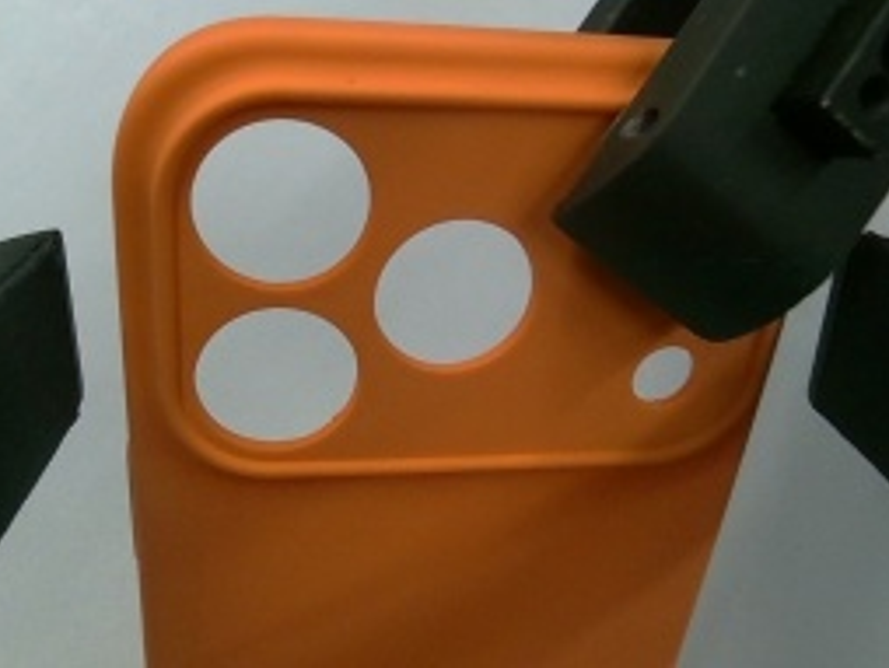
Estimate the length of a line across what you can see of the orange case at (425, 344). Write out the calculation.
Physical size ≈ 6.9 cm
Endpoints: (124, 344), (771, 344)
Size in pixels = 771 - 124 = 647 px
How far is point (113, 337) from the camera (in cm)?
23.8
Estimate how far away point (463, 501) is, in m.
0.09
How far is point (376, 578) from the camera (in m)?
0.09
